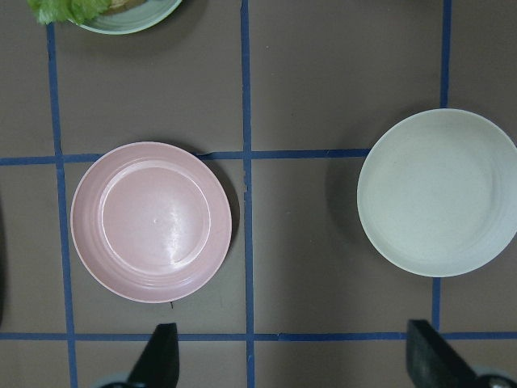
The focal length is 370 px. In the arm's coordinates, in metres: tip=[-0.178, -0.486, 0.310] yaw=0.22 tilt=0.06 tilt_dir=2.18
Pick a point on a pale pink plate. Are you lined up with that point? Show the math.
Pale pink plate: pixel (151, 217)
Where the gripper would land: (278, 226)
Error right in the picture ≈ -0.164 m
Error up in the picture ≈ 0.013 m
Picture right, in the arm's axes = (cos(yaw), sin(yaw)) = (cos(0.22), sin(0.22)) = (0.976, 0.218)
Picture up, in the arm's axes = (-sin(yaw), cos(yaw)) = (-0.218, 0.976)
Move = error right × picture right + error up × picture up = -0.164 × (0.976, 0.218) + 0.013 × (-0.218, 0.976) = (-0.163, -0.023) m
Goal = tip + move = (-0.178, -0.486) + (-0.163, -0.023) = (-0.341, -0.509) m
Length of the move = √((-0.163)² + (-0.023)²) = 0.165 m
Lined up (within 0.02 m)? 0.165 ≥ 0.02, so no
